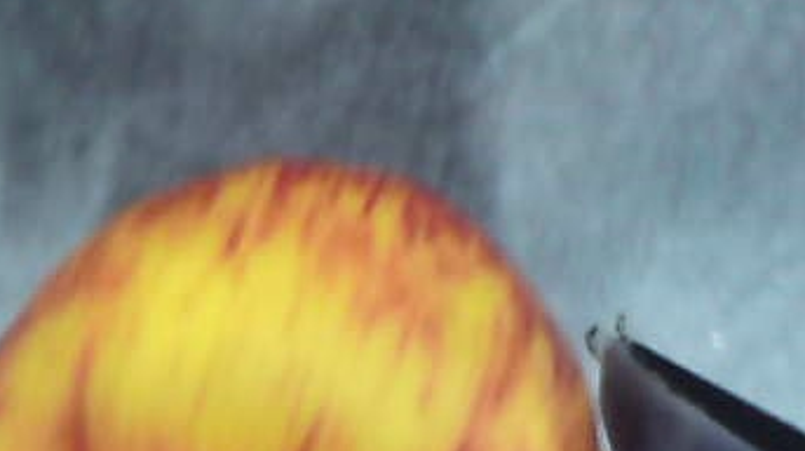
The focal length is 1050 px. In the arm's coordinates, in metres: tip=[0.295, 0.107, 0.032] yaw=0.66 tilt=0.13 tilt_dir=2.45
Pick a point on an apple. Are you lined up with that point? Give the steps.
Apple: at (268, 445)
Spot straight below the gripper: (261, 363)
Error right in the picture ≈ 0.001 m
Error up in the picture ≈ 0.011 m (measured in the arm's xy plane; from this camera angle, the point appears below the landing spot)
Picture right, in the arm's axes = (cos(yaw), sin(yaw)) = (cos(0.66), sin(0.66)) = (0.790, 0.613)
Picture up, in the arm's axes = (-sin(yaw), cos(yaw)) = (-0.613, 0.790)
Move = error right * picture right + error up * picture up = 0.001 * (0.790, 0.613) + 0.011 * (-0.613, 0.790) = (-0.006, 0.009) m
Goal = tip + move = (0.295, 0.107) + (-0.006, 0.009) = (0.289, 0.116) m
Length of the move = sqrt((-0.006)^2 + 0.009^2) = 0.011 m
Lined up (within 0.02 m)? 0.011 < 0.02, so yes
